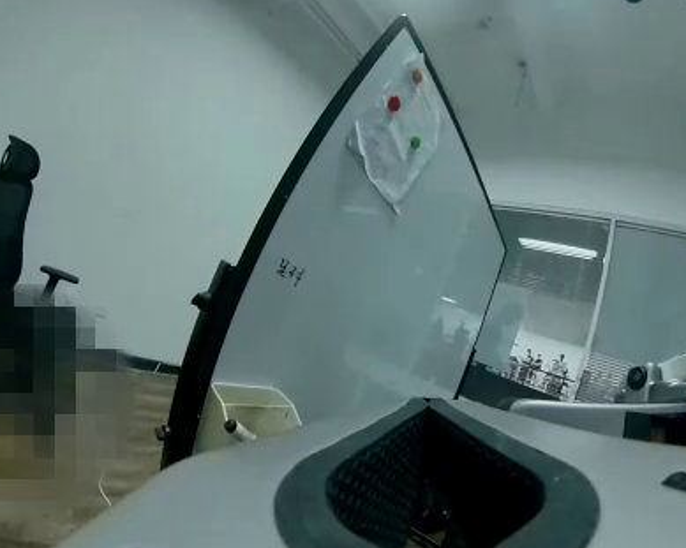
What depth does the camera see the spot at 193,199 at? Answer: In this image, the depth of the spot at 193,199 is roughly 197.4 cm.
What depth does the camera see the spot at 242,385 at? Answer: In this image, the depth of the spot at 242,385 is roughly 41.3 cm.
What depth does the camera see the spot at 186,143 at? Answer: In this image, the depth of the spot at 186,143 is roughly 182.1 cm.
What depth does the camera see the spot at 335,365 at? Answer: In this image, the depth of the spot at 335,365 is roughly 54.7 cm.
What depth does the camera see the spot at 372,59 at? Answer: In this image, the depth of the spot at 372,59 is roughly 40.9 cm.
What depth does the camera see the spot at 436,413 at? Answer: In this image, the depth of the spot at 436,413 is roughly 9.4 cm.
